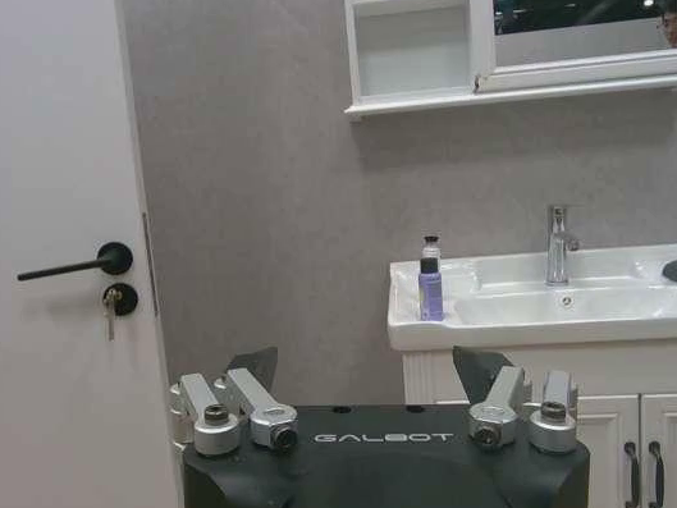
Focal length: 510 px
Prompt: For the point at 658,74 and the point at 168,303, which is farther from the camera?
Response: The point at 168,303 is further away.

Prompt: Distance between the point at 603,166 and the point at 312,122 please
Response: I'd say 70 centimetres.

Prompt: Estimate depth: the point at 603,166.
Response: It's about 118 centimetres away.

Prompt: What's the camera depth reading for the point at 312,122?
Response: Maybe 124 centimetres.

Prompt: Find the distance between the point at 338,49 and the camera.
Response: Roughly 121 centimetres.

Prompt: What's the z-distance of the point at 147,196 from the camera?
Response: 131 centimetres, roughly.

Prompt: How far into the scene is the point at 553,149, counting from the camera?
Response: Estimated at 118 centimetres.

